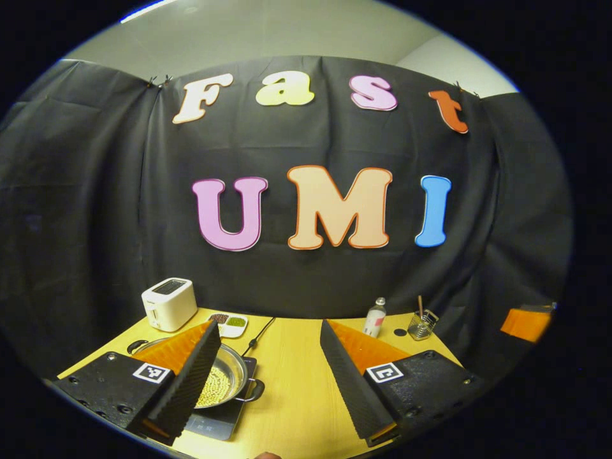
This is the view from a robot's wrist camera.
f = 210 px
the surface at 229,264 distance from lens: 72.1 centimeters
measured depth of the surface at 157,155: 68.0 centimeters
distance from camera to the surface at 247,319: 68.8 centimeters
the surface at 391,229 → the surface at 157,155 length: 103.2 centimeters
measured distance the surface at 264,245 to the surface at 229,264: 16.6 centimeters
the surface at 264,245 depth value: 70.2 centimeters
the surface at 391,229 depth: 68.8 centimeters
